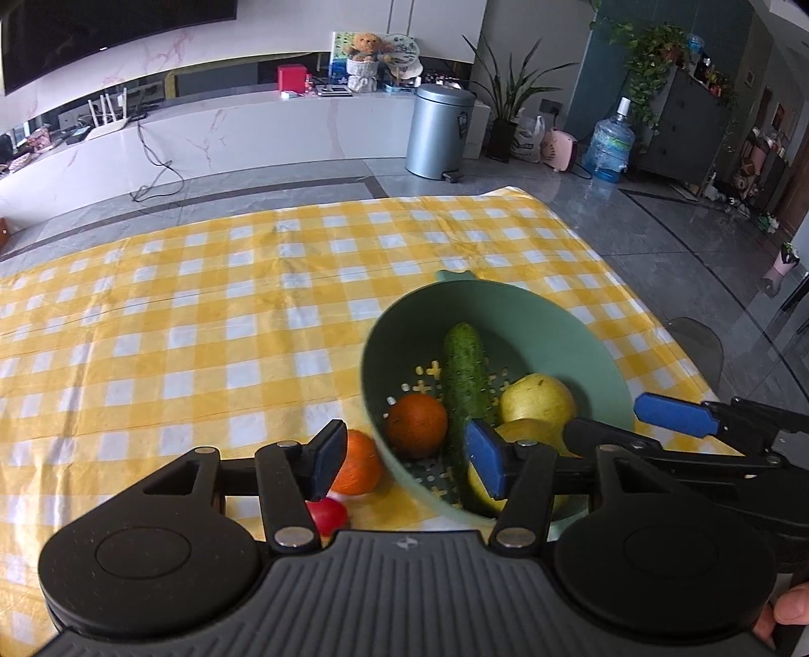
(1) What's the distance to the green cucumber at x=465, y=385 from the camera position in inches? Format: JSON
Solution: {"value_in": 11}
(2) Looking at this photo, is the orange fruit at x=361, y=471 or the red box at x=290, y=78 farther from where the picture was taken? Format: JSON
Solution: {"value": "red box"}
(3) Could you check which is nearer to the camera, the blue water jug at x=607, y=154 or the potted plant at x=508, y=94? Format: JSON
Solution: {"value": "potted plant"}
